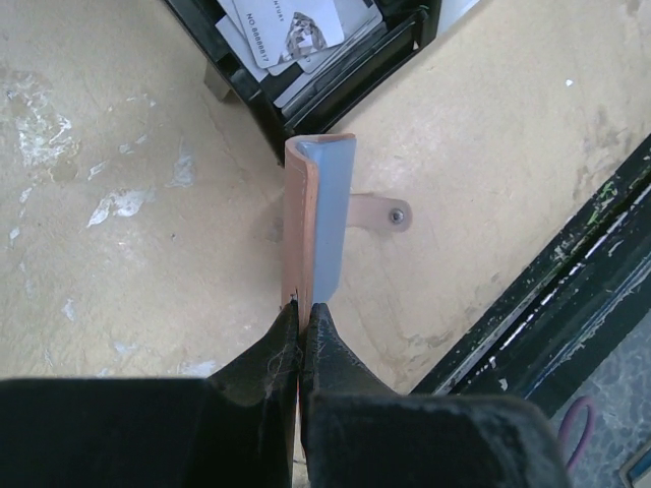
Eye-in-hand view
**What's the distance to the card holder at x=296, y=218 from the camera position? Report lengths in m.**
Roughly 0.115 metres

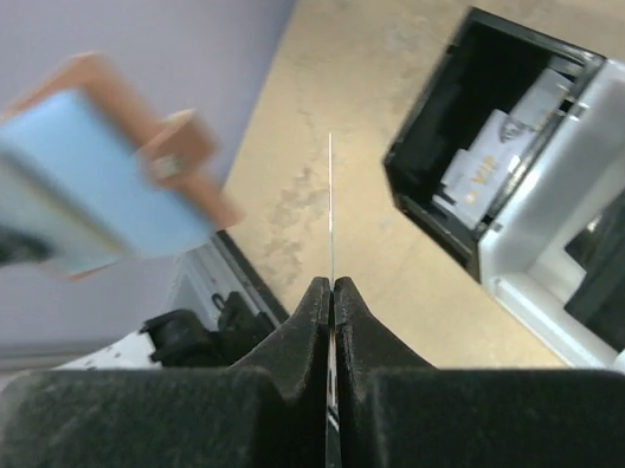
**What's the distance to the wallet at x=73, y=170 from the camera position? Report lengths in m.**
Roughly 0.225 metres

